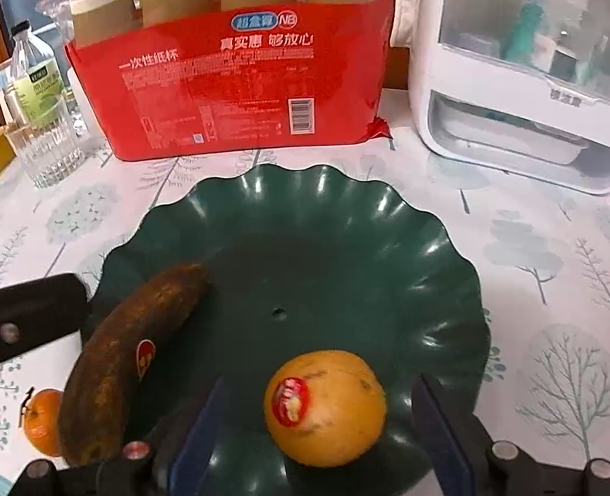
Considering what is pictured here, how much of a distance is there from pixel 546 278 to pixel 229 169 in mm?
288

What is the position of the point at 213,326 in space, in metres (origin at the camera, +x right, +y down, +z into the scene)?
(-0.056, 0.046, 0.207)

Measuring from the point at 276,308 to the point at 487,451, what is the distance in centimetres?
15.8

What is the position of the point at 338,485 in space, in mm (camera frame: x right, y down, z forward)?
(14, 105, 134)

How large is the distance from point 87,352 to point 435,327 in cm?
18.8

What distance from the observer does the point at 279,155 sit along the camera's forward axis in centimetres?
33.7

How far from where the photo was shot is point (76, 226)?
0.289 m

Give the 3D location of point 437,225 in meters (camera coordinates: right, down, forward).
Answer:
(0.088, -0.016, 0.229)

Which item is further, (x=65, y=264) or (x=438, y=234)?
(x=65, y=264)

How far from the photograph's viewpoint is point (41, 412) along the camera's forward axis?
5.59 inches

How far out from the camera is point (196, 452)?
3.21 inches

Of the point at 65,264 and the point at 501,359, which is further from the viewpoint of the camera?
the point at 65,264

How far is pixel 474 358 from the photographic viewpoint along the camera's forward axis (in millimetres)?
165

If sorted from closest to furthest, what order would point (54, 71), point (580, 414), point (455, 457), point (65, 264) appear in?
point (455, 457), point (580, 414), point (65, 264), point (54, 71)

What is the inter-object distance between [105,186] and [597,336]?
45.9 centimetres

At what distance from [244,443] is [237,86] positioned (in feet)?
0.887

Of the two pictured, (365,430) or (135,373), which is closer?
(365,430)

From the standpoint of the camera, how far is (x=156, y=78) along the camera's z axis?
10.53 inches

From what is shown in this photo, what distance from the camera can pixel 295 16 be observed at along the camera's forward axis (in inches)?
9.18

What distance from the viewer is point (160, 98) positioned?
28.5 centimetres

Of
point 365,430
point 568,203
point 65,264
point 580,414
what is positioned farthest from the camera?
point 568,203

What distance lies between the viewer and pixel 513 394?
0.172m

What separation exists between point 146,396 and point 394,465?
135 mm
